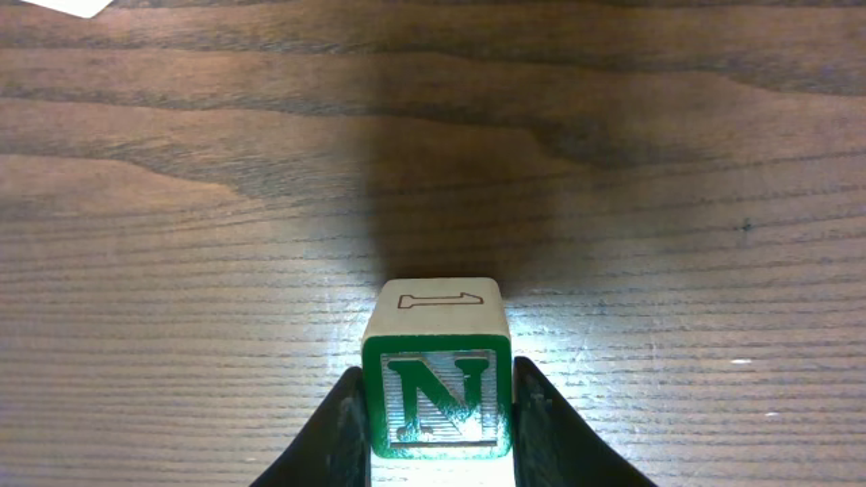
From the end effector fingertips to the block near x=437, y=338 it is 1.6 centimeters.
